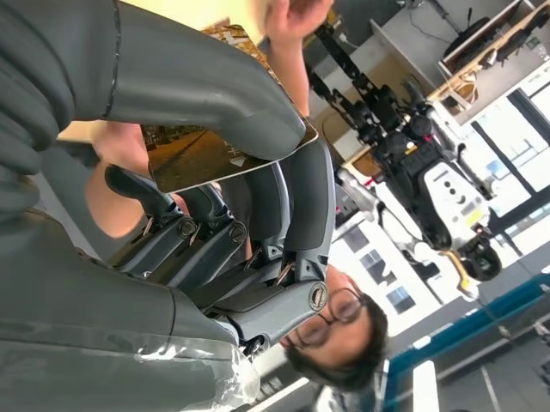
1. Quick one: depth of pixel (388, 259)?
Approx. 412 centimeters.
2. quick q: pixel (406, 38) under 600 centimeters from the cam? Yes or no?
Yes.
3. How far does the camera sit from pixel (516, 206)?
Approx. 367 centimeters.
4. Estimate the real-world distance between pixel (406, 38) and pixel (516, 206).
Approx. 222 centimeters.
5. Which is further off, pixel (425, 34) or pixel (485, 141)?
Pixel (485, 141).
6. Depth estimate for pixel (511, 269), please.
Approx. 363 centimeters.
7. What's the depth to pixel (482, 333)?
Approx. 371 centimeters.
